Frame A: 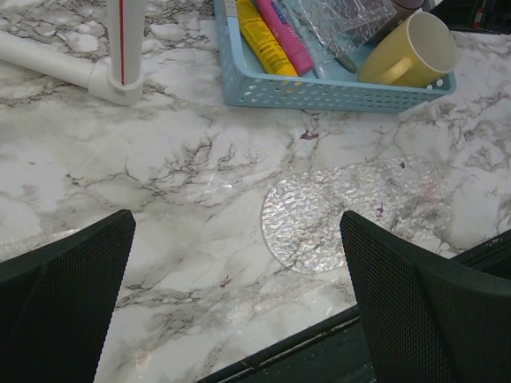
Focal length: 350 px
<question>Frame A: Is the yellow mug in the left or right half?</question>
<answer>Right</answer>
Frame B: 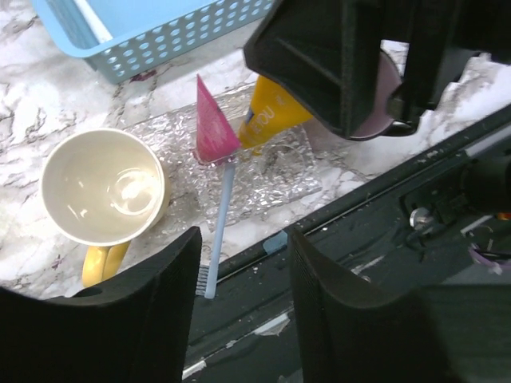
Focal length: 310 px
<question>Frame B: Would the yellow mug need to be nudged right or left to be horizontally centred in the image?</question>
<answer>Right</answer>
